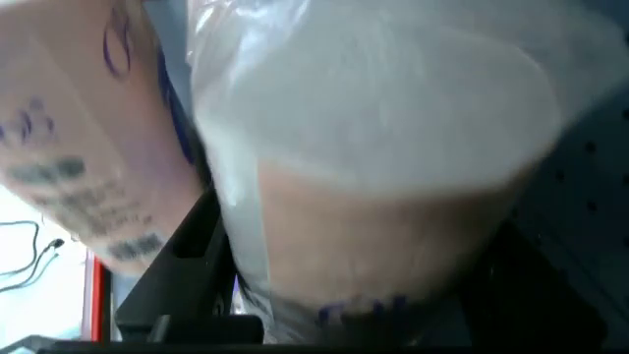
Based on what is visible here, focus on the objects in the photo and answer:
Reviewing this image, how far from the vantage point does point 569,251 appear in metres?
0.182

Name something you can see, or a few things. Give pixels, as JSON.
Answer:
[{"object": "pack", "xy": [373, 147]}]

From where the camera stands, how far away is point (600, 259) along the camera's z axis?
0.556 ft

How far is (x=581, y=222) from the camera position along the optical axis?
17.7 centimetres
